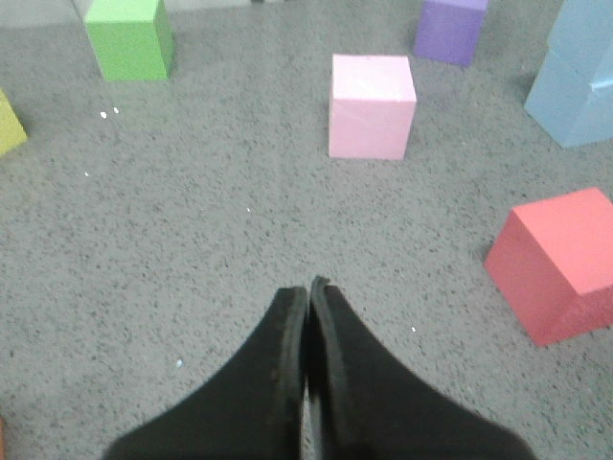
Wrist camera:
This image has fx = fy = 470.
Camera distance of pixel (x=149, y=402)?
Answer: 26.0 cm
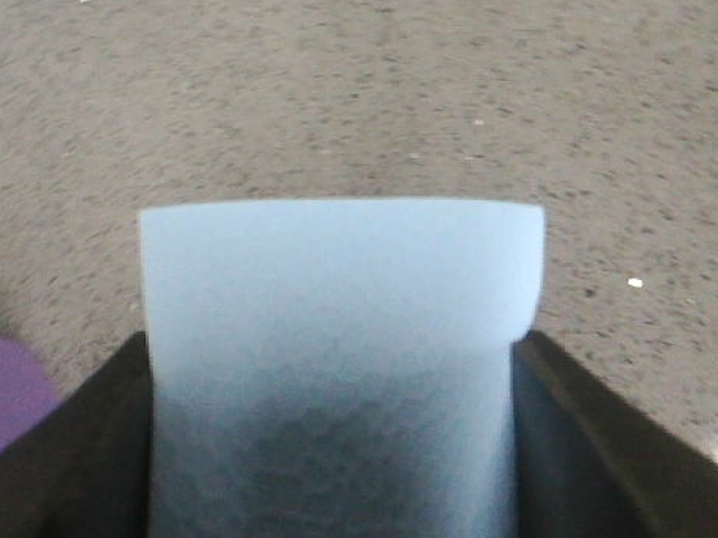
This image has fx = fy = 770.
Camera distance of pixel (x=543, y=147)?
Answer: 28.6 cm
